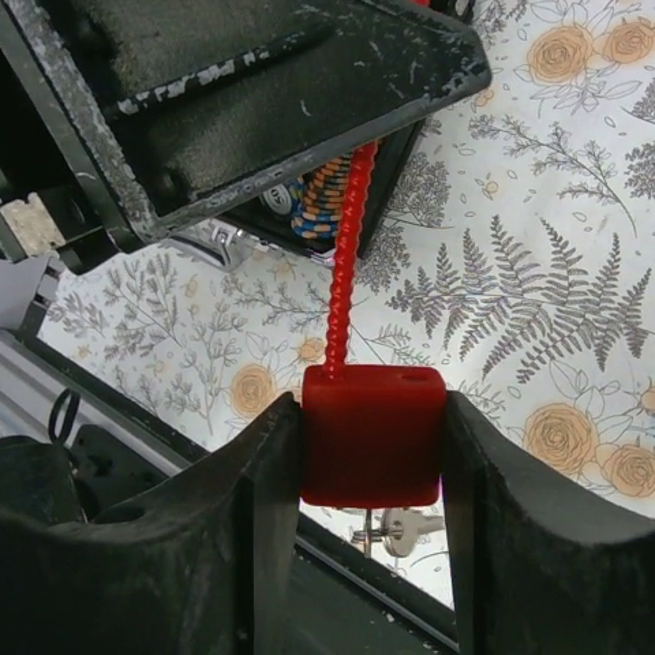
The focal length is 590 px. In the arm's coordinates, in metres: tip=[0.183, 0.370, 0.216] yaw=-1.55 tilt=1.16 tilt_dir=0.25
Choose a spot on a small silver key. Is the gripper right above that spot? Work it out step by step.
Small silver key: at (393, 530)
Where the gripper would land: (370, 406)
Gap right in the image ≈ -0.093 m, ignoring height (the point only appears right of the landing spot because of the viewpoint)
Gap up in the image ≈ -0.049 m
Image right, in the arm's axes = (cos(yaw), sin(yaw)) = (cos(-1.55), sin(-1.55)) = (0.021, -1.000)
Image up, in the arm's axes = (-sin(yaw), cos(yaw)) = (1.000, 0.021)
Move = gap right · image right + gap up · image up = -0.093 · (0.021, -1.000) + (-0.049) · (1.000, 0.021) = (-0.051, 0.092) m
Goal = tip + move = (0.183, 0.370) + (-0.051, 0.092) = (0.132, 0.462) m
Distance to move = √((-0.051)² + 0.092²) = 0.105 m
Lined up (within 0.02 m)? 0.105 ≥ 0.02, so no
